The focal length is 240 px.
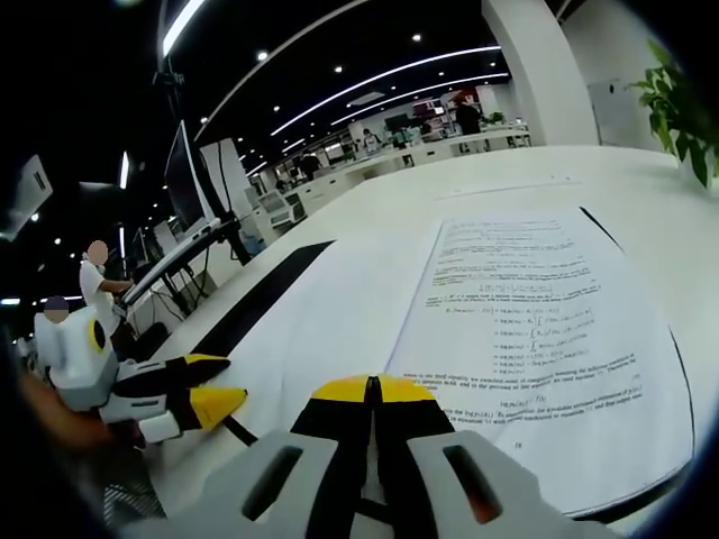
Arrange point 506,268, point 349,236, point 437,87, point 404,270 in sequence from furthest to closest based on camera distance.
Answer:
point 437,87
point 349,236
point 404,270
point 506,268

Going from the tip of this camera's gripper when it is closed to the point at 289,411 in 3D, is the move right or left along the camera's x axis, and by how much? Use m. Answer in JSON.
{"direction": "left", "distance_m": 0.054}

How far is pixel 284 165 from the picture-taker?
5280 mm

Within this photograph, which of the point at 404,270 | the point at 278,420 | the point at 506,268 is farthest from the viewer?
the point at 404,270

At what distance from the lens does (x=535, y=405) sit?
7.4cm

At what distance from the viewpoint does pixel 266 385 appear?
0.155 metres

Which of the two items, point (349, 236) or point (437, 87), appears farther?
point (437, 87)

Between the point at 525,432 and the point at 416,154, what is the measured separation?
7.835ft

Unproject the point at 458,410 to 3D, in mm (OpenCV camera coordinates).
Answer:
(42, 62, 91)

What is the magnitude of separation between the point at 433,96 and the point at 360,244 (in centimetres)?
694.4

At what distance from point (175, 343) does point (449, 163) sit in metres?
0.941

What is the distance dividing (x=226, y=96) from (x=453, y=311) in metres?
4.093

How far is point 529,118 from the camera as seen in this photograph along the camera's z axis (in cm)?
176.6

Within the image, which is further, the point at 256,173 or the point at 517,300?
the point at 256,173

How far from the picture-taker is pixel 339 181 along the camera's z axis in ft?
8.111

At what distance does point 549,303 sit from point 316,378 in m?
0.159

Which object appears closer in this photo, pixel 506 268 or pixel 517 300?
pixel 517 300

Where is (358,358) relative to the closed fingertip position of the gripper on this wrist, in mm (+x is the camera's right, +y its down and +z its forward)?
(-10, -8, 22)

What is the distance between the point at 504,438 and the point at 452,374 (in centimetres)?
4.6

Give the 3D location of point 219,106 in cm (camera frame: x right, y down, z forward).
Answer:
(-232.3, -265.4, 243.4)

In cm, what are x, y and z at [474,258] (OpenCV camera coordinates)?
(9.2, -1.5, 19.2)

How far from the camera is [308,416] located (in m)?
0.070

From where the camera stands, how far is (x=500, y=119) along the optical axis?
145.96 inches

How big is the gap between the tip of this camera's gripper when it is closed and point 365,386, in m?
0.034

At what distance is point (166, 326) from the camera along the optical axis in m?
1.232

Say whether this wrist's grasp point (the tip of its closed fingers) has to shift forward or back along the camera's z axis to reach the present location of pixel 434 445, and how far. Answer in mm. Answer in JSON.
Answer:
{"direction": "back", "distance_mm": 72}

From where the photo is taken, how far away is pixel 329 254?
0.350m
